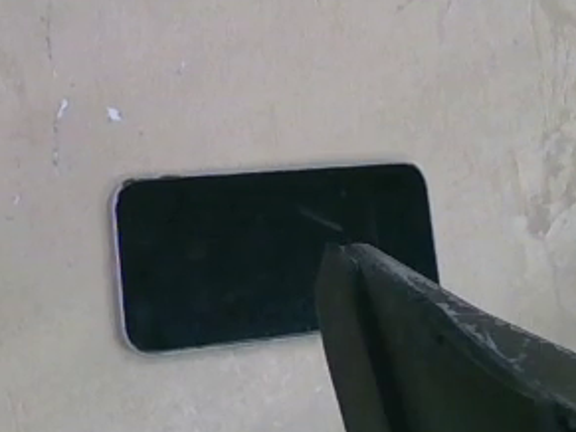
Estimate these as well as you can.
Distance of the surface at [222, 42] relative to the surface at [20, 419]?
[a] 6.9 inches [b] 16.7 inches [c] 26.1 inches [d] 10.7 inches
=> [a]
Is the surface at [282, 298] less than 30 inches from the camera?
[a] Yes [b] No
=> [a]
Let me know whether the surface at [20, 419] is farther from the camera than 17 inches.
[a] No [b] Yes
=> [a]
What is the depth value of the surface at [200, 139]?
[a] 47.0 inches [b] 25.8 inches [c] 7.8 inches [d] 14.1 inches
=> [d]
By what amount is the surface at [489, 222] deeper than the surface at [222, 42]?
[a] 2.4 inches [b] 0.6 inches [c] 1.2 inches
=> [a]
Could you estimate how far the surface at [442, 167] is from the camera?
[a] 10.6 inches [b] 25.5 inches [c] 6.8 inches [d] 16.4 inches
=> [d]
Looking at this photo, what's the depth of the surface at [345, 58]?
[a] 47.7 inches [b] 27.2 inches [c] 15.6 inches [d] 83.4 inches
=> [c]
